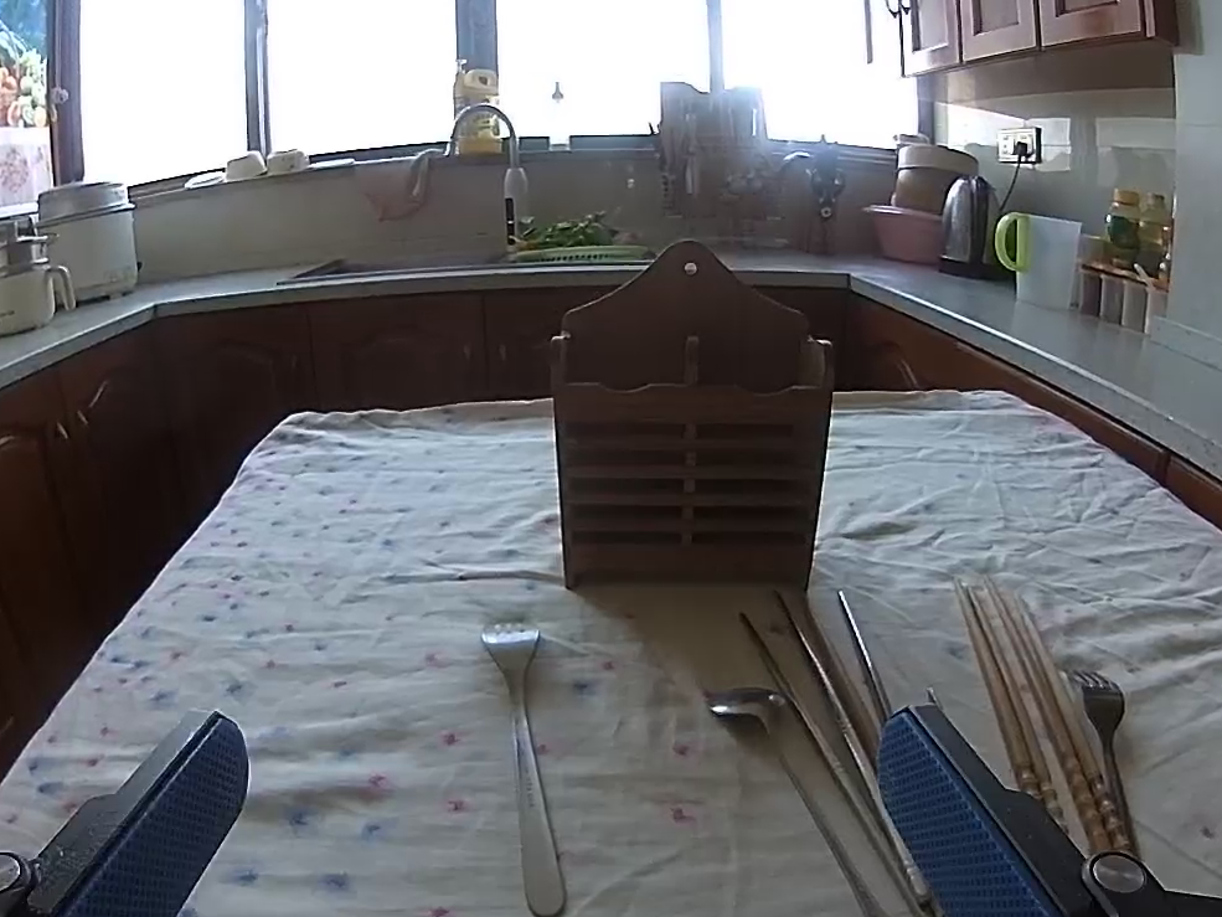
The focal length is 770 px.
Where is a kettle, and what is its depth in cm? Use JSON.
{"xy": [969, 201], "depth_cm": 135.9}
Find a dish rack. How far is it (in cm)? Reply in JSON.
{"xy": [694, 391], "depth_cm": 37.9}
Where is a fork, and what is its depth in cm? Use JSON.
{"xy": [508, 649], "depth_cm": 34.9}
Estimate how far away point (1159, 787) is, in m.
0.234
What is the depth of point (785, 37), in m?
1.834
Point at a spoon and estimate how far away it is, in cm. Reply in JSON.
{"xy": [749, 705], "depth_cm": 31.9}
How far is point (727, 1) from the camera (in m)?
1.805
